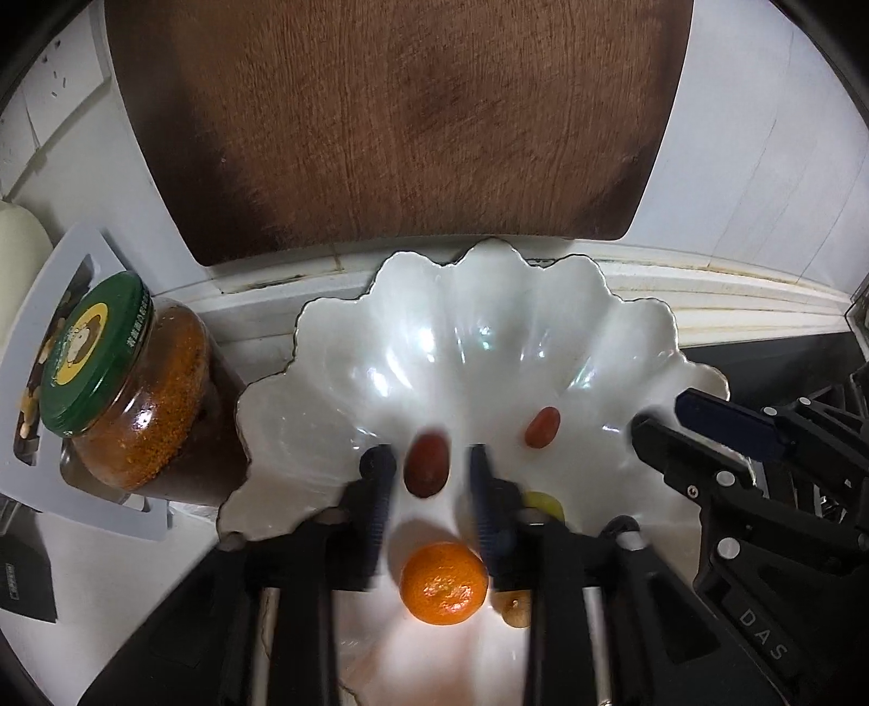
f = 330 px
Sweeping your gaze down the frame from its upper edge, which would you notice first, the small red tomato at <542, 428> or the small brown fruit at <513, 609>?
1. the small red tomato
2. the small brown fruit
1

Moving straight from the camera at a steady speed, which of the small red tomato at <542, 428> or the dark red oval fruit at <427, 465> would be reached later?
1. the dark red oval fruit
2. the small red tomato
2

